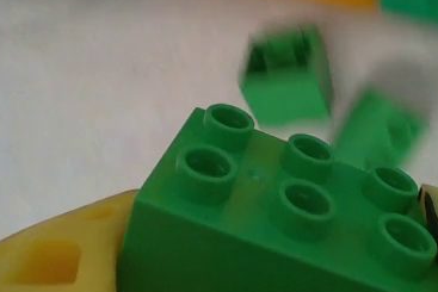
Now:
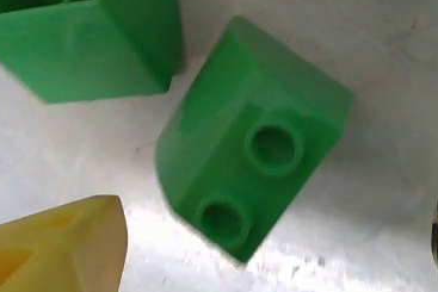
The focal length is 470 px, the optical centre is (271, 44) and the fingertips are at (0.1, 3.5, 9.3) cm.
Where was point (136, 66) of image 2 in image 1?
[319, 102]
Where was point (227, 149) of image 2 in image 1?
[377, 146]
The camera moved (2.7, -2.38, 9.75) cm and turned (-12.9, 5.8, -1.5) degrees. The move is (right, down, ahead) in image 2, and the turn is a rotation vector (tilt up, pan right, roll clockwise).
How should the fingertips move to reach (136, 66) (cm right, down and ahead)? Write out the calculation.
Same point in image 1: (319, 102)
Lens distortion: small
With the camera's turn undone = (319, 102) rotated by (12.9, -5.8, 1.5) degrees = (271, -4)
Disparity in x = 271 − 136 = 135 px
Pixels from centre = 271 − 271 = 0 px
Depth = (focal length × move right − pixels from centre × move ahead) ÷ disparity = (470 × 2.7 − 0 × 9.75) ÷ 135 = (1269 − 0) ÷ 135 = 1269 ÷ 135 = 9.4 cm
Right of the camera = (x − centre x) × depth ÷ focal length = (136 − 271) × 9.4 ÷ 470 = -2.7 cm
Down from the camera = (y − centre y) × depth ÷ focal length = (66 − 44) × 9.4 ÷ 470 = 0.4 cm
From the fingertips = (right, down, depth) − fingertips = (-2.7, 0.4, 9.4) − (0.1, 3.5, 9.3) = (-2.8, -3.1, 0.1) cm
Between the fingers? no
